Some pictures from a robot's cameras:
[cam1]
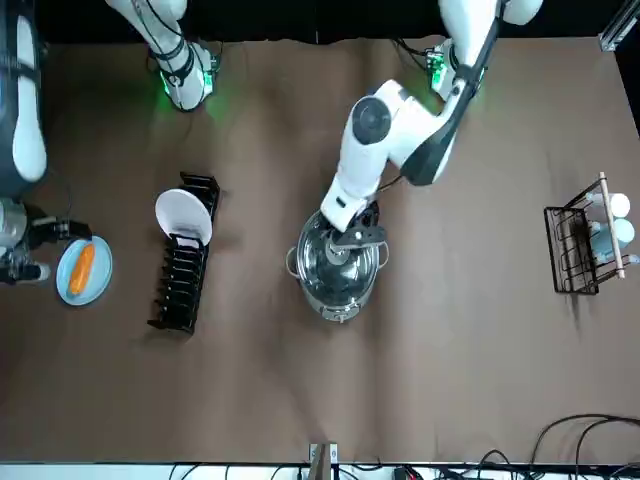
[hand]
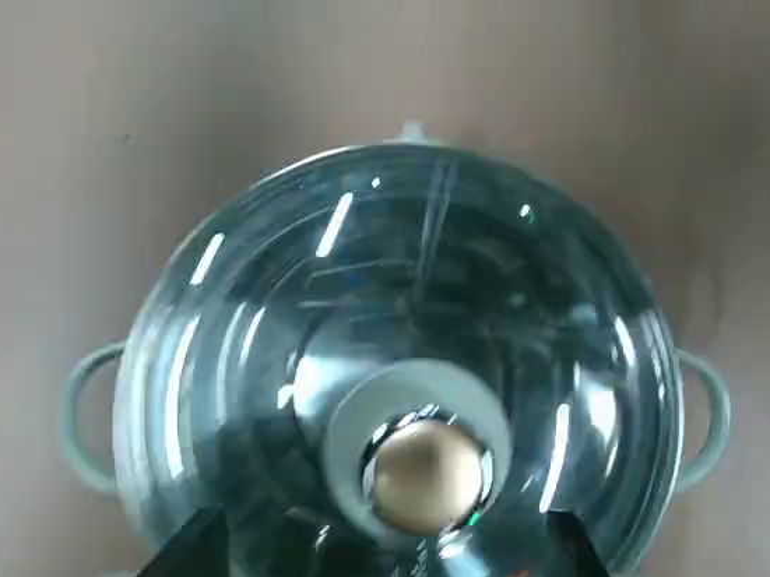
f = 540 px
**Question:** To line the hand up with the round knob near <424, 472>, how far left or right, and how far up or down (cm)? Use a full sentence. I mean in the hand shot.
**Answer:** Along its own axes, the gripper should go toward the round knob near <424, 472> by 1.0 centimeters to the right and 0.5 centimeters up.

